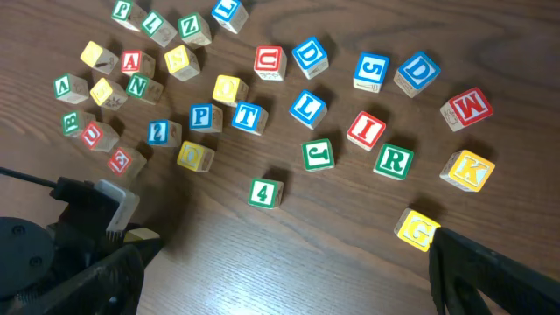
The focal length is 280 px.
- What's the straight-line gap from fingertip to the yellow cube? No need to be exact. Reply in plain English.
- Right now, the yellow cube is 28 cm from the gripper tips.
